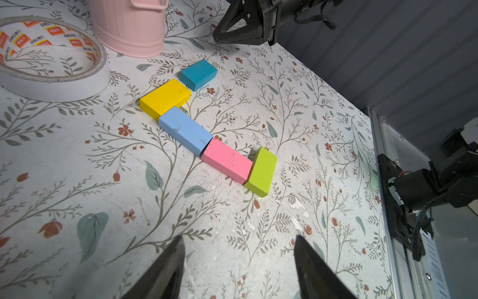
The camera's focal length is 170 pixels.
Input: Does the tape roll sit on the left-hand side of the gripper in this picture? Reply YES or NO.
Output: YES
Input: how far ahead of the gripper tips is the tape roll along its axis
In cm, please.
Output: 14.2 cm
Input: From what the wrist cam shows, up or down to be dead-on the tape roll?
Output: up
